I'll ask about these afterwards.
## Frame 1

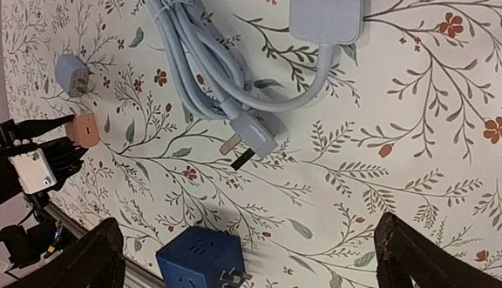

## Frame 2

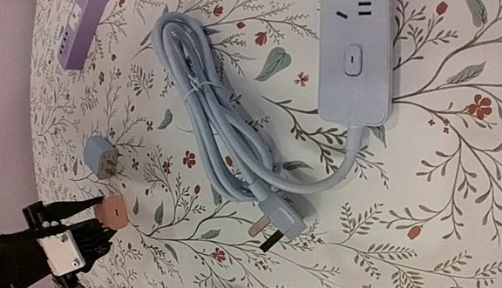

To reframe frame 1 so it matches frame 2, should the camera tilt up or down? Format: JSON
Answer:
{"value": "up"}
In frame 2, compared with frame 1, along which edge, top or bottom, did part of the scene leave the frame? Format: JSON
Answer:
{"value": "bottom"}
